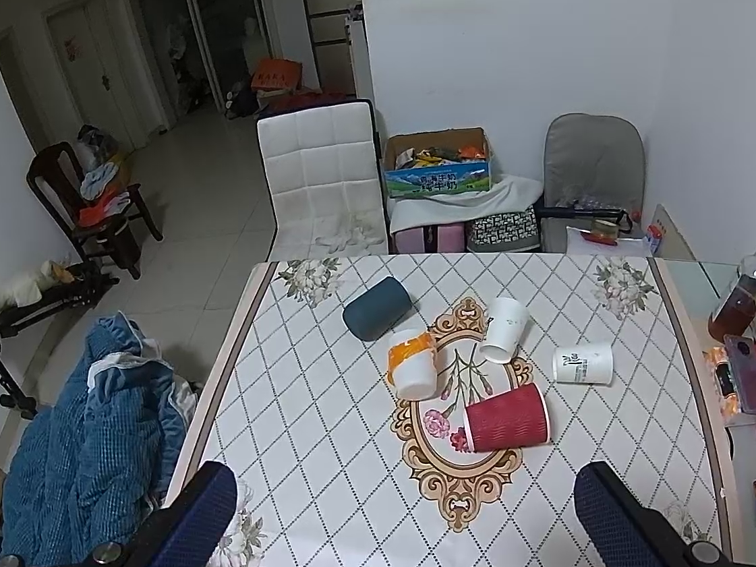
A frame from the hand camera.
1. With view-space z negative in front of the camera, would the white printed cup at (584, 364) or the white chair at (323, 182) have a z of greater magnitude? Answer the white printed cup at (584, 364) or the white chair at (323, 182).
the white chair
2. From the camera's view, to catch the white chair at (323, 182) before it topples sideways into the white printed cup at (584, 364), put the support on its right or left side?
right
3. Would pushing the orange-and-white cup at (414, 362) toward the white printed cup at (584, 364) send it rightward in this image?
yes
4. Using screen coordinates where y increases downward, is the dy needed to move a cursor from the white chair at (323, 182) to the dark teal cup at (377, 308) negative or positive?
positive
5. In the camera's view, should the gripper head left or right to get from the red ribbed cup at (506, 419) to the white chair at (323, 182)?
left
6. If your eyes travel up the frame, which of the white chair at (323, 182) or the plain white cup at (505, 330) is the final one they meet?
the white chair
